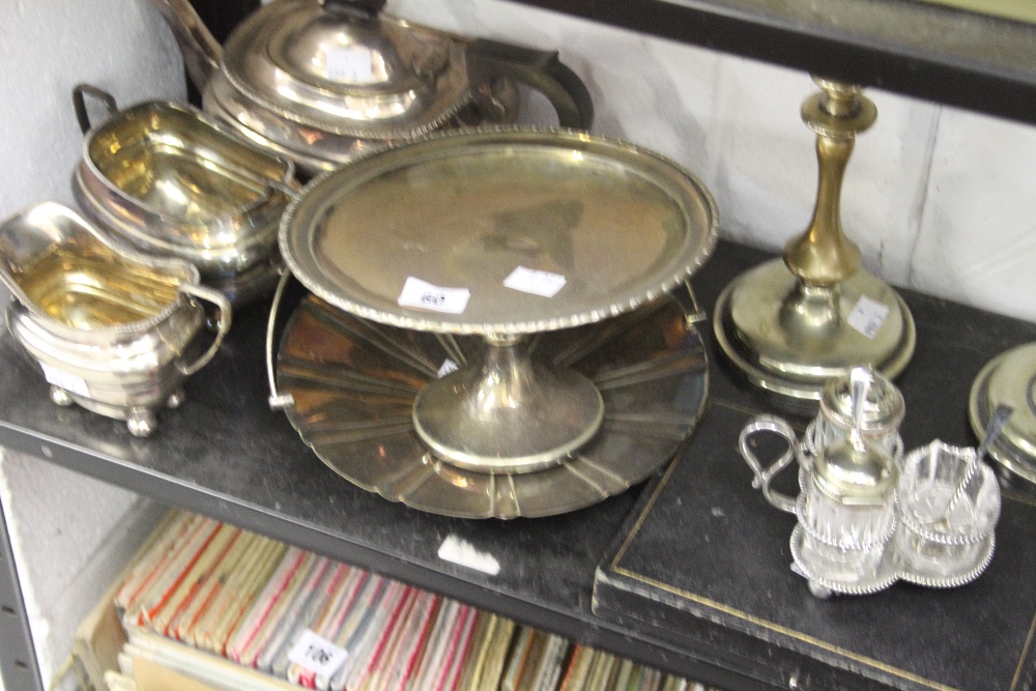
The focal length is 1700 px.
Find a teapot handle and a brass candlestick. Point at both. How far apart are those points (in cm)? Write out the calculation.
Teapot handle: pixel (534, 77), depth ≈ 94.9 cm
Brass candlestick: pixel (816, 283), depth ≈ 91.0 cm
Difference across the image ≈ 19.0 cm
Depth difference = 94.9 - 91.0 = 3.9 cm
Straight-line distance = sqrt(difference across the image^2 + depth difference^2) = sqrt(19.0^2 + 3.9^2) = 19.4 cm
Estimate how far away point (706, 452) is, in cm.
87.0
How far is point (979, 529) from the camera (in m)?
0.787
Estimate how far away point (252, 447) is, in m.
0.905
